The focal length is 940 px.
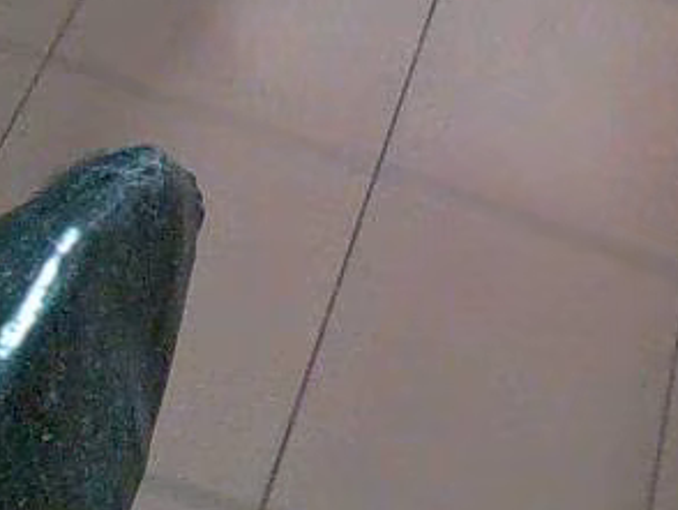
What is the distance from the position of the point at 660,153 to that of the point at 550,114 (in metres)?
0.114

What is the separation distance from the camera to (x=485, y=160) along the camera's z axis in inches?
33.40

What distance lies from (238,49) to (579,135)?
32.7 centimetres

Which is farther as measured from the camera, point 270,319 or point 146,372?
point 270,319

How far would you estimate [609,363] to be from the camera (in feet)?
2.641

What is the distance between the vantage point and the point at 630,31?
35.38 inches

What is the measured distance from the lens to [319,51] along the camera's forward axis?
86.2 centimetres

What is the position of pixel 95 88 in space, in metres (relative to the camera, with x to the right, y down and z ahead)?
(-0.210, -0.146, 0.838)

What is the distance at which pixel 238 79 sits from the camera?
849 mm

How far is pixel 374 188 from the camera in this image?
83.3 centimetres

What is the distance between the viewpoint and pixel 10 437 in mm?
66

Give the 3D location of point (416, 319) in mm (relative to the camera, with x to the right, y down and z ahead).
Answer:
(67, 54, 801)

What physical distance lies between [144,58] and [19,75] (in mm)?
105

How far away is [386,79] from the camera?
86.1 cm

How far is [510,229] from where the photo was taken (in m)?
0.832

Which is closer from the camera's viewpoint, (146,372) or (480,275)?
(146,372)

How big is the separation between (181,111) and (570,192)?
358 millimetres

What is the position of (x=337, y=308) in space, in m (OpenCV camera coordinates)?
(0.001, 0.043, 0.798)

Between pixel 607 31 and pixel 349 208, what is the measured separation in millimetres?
322

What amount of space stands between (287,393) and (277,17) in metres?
0.344
